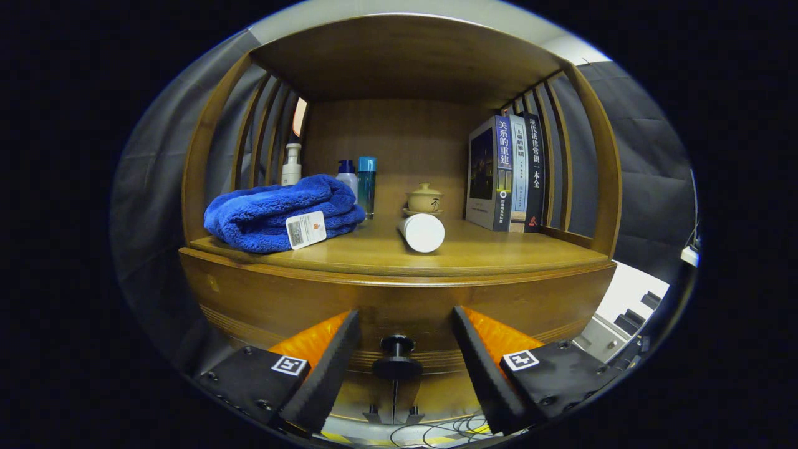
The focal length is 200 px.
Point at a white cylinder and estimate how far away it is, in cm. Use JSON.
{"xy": [422, 231], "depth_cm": 19.1}
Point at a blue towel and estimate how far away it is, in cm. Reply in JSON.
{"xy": [247, 212], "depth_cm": 12.9}
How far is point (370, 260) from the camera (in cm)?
16.9
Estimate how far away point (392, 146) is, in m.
0.470
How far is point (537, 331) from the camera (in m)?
0.155
